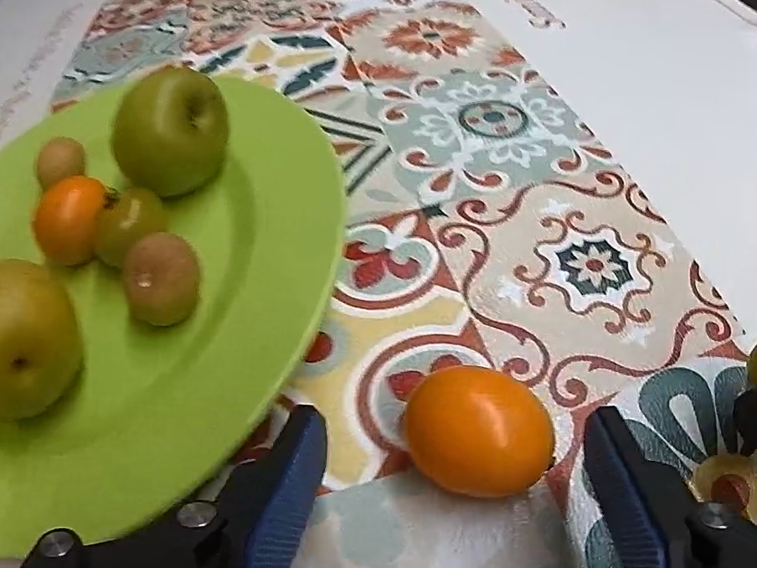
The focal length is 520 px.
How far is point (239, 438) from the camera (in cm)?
11.6
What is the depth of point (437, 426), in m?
0.116
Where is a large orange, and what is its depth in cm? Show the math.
Position in the image: (476, 431)
Opposite edges: (403, 431), (552, 431)
Span in pixels = 552 - 403 = 149 px
Actual span ~ 3.6 cm
Distance = focal length * actual span / span in pixels = 520 * 3.6 / 149 = 12.6 cm
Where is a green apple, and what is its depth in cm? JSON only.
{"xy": [169, 128], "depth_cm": 15.8}
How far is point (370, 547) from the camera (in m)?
0.122
